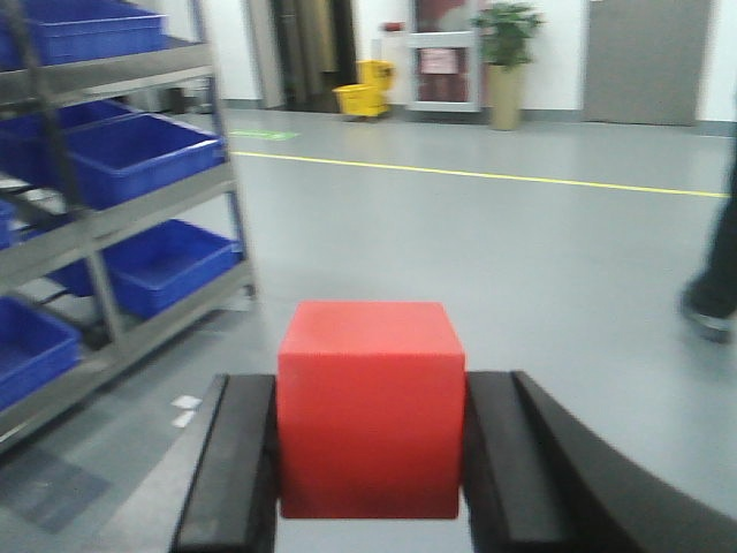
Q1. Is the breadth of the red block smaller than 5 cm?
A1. yes

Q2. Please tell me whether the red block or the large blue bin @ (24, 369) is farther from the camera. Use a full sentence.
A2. Depth comparison of the red block and the large blue bin @ (24, 369): the farther is the large blue bin.

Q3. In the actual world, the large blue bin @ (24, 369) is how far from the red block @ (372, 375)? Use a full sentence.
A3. Between the large blue bin @ (24, 369) and the red block @ (372, 375), the distance is 165.8 cm.

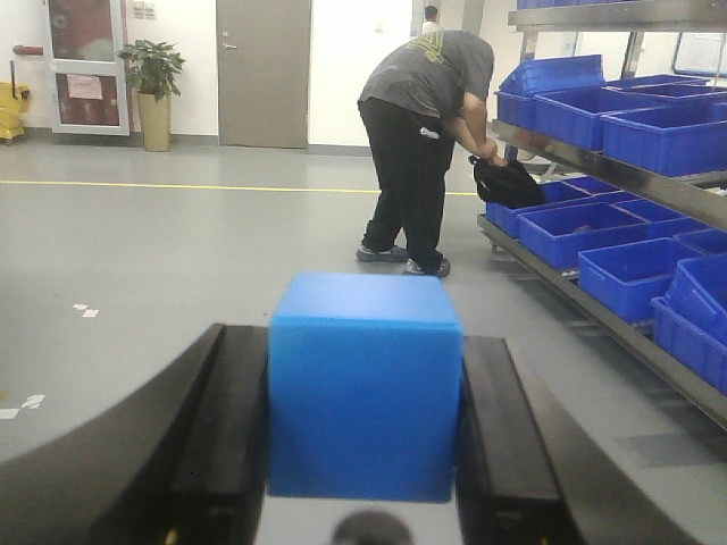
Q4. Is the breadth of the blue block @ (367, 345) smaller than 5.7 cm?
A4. yes

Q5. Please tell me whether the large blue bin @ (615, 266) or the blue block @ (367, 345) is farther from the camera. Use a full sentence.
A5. Depth comparison of the large blue bin @ (615, 266) and the blue block @ (367, 345): the farther is the large blue bin.

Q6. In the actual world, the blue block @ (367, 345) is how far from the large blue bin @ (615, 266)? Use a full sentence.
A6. Between the blue block @ (367, 345) and the large blue bin @ (615, 266), the distance is 232.8 cm.

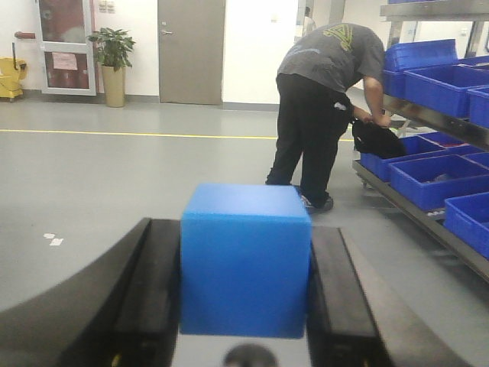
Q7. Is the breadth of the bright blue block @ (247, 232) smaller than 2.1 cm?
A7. no

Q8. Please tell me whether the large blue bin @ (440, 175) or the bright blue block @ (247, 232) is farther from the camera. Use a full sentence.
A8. Depth comparison of the large blue bin @ (440, 175) and the bright blue block @ (247, 232): the farther is the large blue bin.

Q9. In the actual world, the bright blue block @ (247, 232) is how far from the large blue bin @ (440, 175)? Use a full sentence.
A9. Between the bright blue block @ (247, 232) and the large blue bin @ (440, 175), the distance is 235.6 cm.

